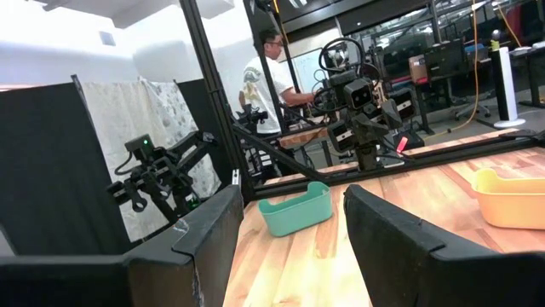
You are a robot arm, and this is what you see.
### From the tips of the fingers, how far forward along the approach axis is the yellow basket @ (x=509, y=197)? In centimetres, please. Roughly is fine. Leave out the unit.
23

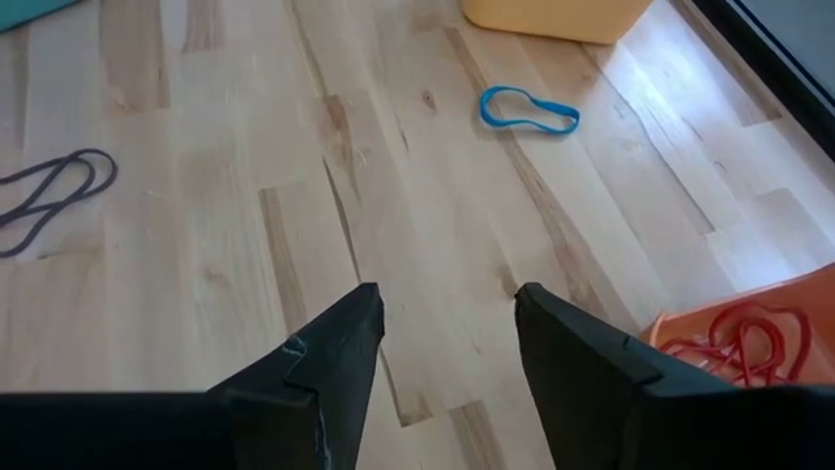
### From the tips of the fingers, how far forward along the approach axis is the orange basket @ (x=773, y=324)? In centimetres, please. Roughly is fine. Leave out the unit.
10

